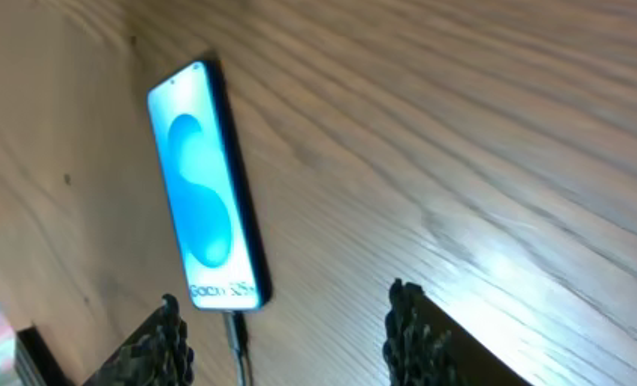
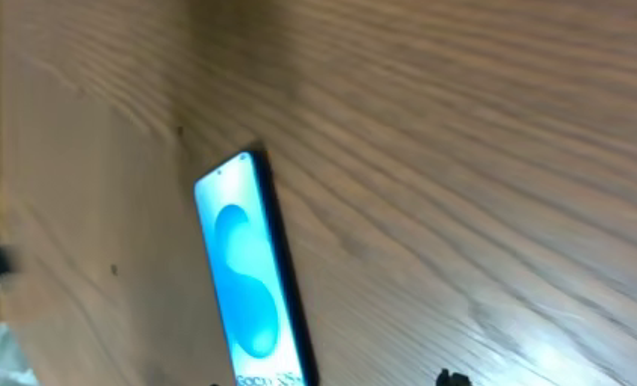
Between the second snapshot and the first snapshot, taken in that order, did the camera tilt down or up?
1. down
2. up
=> 1
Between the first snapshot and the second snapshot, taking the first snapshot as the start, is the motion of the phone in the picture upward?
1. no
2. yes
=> 1
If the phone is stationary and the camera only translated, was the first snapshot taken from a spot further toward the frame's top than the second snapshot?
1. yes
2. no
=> 2
